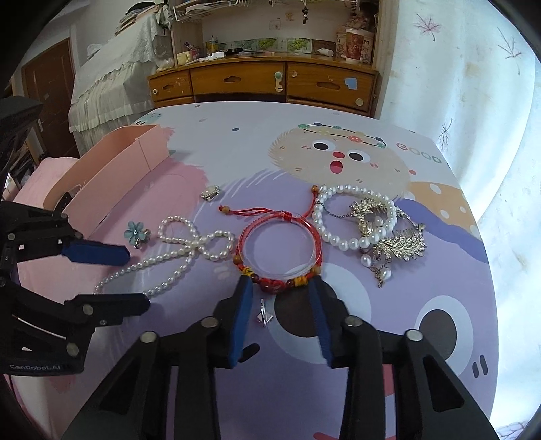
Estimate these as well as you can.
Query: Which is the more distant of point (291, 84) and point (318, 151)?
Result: Of the two, point (291, 84) and point (318, 151), the farther is point (291, 84).
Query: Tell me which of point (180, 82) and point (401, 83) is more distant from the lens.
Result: When point (180, 82) and point (401, 83) are compared by camera distance, the farther is point (180, 82).
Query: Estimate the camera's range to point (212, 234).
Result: The z-distance from the camera to point (212, 234) is 15.4 cm.
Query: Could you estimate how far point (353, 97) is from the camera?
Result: In this image, the depth of point (353, 97) is roughly 62.9 cm.
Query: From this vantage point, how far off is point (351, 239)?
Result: Seen from the camera, point (351, 239) lies at a depth of 13.7 cm.
